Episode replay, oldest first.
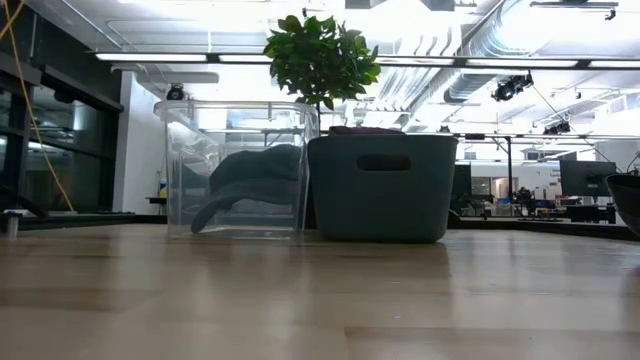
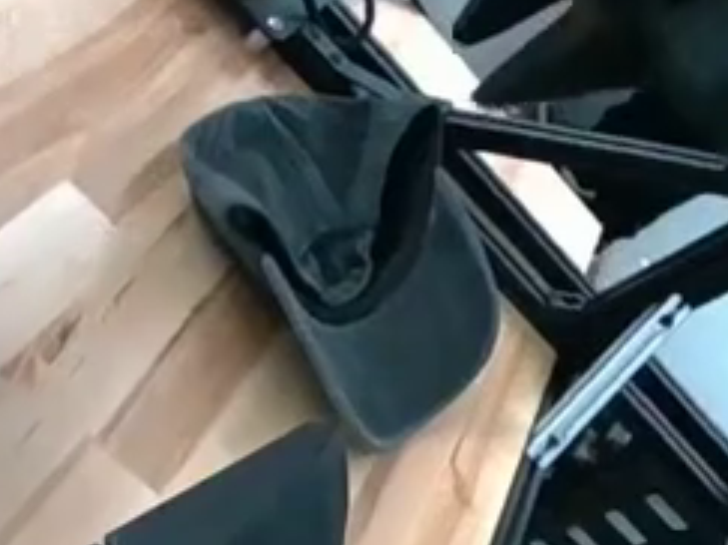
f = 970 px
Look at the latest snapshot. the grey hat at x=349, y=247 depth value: 0.62 meters.
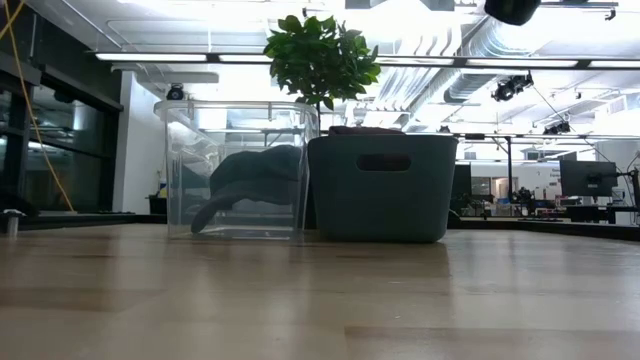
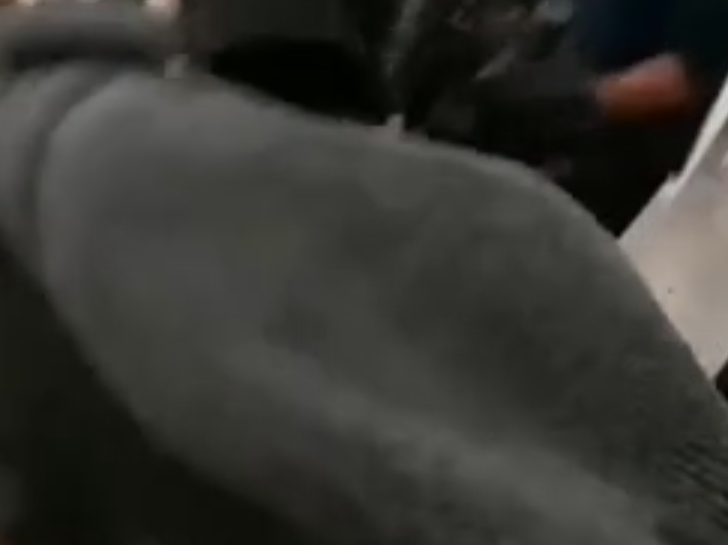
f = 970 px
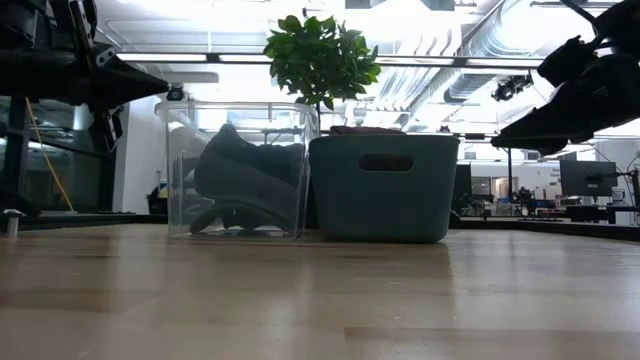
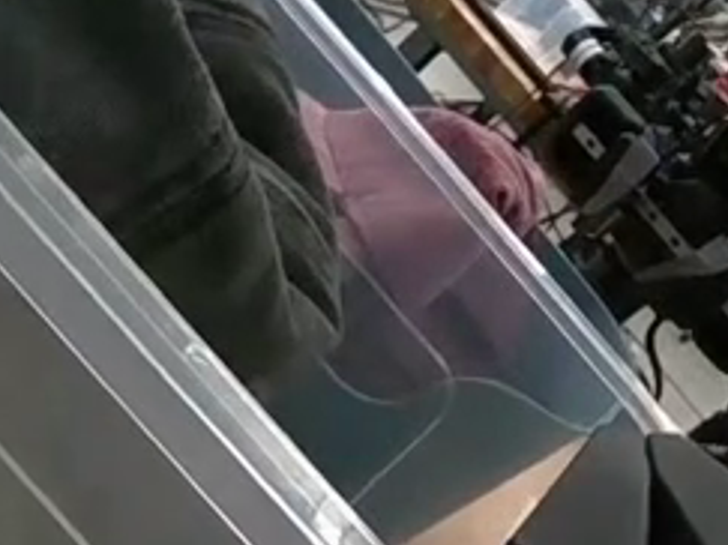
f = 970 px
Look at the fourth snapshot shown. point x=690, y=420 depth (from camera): 0.08 meters.
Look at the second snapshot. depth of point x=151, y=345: 0.51 meters.
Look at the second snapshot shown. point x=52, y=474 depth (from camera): 0.45 meters.
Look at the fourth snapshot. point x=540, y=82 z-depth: 0.33 meters.
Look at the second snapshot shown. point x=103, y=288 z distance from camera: 0.51 meters.
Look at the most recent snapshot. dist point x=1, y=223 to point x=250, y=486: 0.06 meters.
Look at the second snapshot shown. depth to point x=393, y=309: 0.62 meters.
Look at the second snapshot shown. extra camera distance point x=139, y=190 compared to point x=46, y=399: 0.09 meters.
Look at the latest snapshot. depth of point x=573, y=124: 0.62 meters.
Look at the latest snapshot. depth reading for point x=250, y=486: 0.16 meters.
